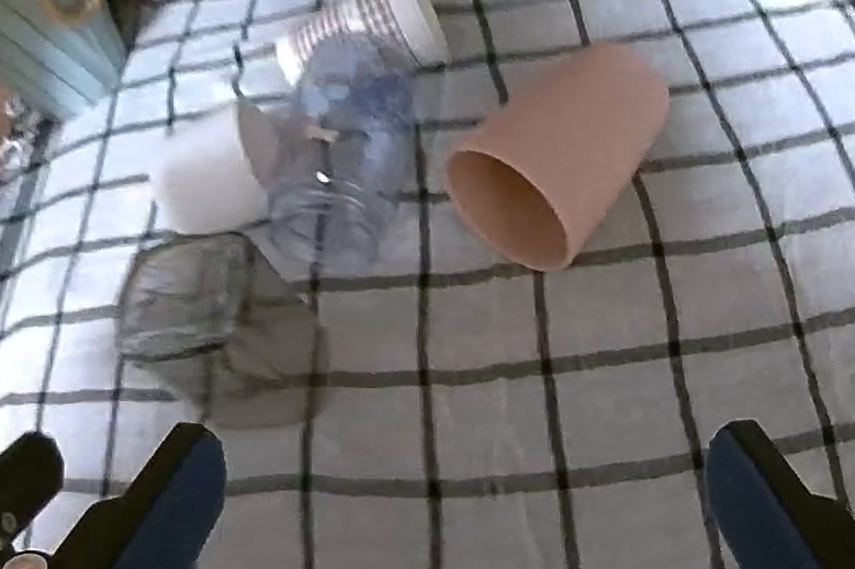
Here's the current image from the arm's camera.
If objects are stored in an array ordered by image column, with index 0 at the left, which gets the last index: the white cup at (x=220, y=161) or the pink cup at (x=542, y=171)?
The pink cup
Pick the item nearer the photo's left edge: the pink cup at (x=542, y=171) or the white cup at (x=220, y=161)?
The white cup
Sweeping sideways from the photo's centre, which direction gets you to the edge without ever passing the sunflower pot at (x=36, y=23), left or right?
Right
